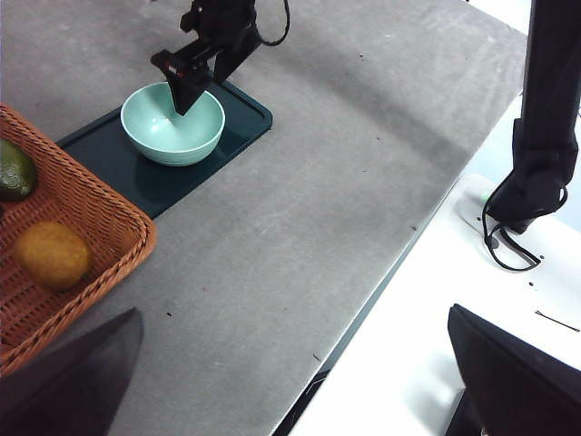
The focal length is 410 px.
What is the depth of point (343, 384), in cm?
41.9
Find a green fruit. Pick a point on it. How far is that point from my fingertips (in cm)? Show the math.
Where the fingertips would meet: pixel (300, 317), depth ≈ 12.3 cm
Green fruit: pixel (16, 167), depth ≈ 42.8 cm
Forward = object depth − fingertip depth = 42.8 − 12.3 = 30.5 cm
Right of the fingertips ≈ -29.1 cm
Down from the fingertips ≈ -8.2 cm
Distance = √(forward² + right² + down²) = √(30.5² + (-29.1)² + (-8.2)²) = 42.9 cm
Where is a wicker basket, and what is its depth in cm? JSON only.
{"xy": [69, 195], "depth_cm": 44.9}
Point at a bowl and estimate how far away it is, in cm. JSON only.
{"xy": [172, 140], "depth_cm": 54.9}
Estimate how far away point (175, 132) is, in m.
0.554
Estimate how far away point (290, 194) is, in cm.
53.7
